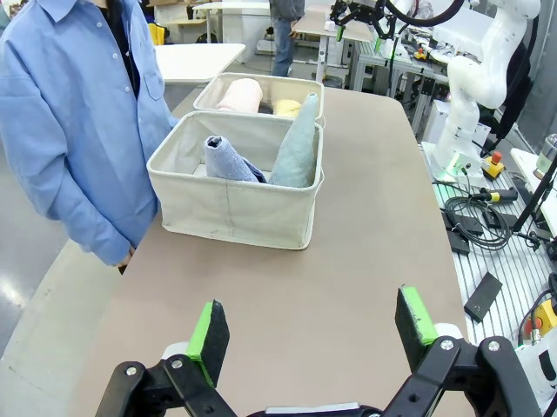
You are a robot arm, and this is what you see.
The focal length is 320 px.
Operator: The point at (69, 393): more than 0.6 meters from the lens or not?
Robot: Yes.
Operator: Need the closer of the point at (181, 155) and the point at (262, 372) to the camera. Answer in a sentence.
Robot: The point at (262, 372) is nearer the lens.
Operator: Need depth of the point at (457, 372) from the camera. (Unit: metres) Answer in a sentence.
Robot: The point at (457, 372) sits about 0.080 meters away.
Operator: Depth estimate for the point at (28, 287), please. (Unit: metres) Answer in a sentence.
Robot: The camera is 1.356 meters from the point at (28, 287).
